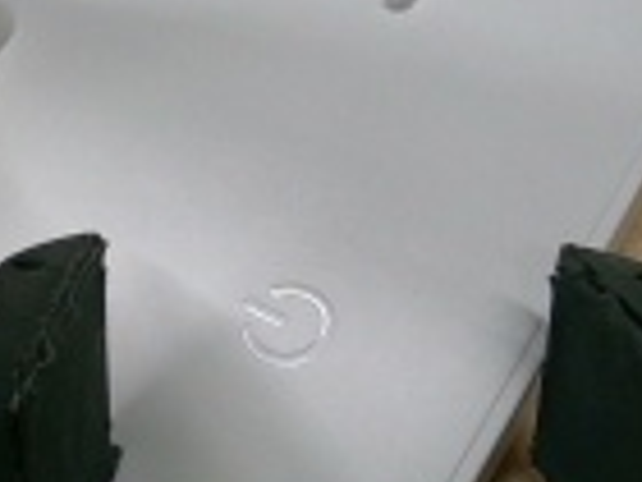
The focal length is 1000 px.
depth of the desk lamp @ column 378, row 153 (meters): 0.11
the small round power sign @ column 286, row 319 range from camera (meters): 0.10
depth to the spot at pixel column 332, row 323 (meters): 0.10
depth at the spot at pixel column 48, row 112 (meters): 0.12
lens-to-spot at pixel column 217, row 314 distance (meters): 0.10
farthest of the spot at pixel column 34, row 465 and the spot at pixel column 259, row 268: spot at pixel column 259, row 268
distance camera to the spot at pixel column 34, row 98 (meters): 0.12
